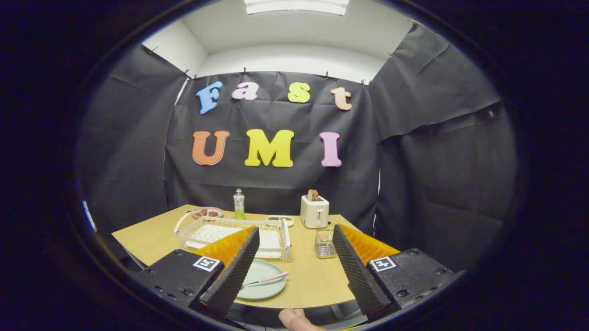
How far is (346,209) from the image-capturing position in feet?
3.530

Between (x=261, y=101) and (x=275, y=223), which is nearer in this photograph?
(x=275, y=223)

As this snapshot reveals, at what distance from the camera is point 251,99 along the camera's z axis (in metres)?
1.017

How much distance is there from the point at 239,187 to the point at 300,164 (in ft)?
1.540

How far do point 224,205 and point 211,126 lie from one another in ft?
2.294

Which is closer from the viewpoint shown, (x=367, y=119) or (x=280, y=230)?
(x=280, y=230)

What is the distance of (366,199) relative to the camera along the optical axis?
3.531 feet

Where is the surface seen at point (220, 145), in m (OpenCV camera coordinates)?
(-0.574, -0.199, 0.973)

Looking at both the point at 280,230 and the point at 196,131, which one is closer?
the point at 280,230

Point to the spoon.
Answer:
(267, 279)

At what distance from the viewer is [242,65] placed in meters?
1.074

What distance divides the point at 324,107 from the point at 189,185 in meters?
1.285

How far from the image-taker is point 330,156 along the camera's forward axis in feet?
3.550

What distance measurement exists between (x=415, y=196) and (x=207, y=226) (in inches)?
44.53

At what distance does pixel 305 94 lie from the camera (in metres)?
1.088

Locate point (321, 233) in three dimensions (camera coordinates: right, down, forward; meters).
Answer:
(0.083, 0.264, 0.480)

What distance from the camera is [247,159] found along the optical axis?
100.6 cm

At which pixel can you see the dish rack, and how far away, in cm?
(211,233), 50.2 cm

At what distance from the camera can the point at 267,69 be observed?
1.085 metres
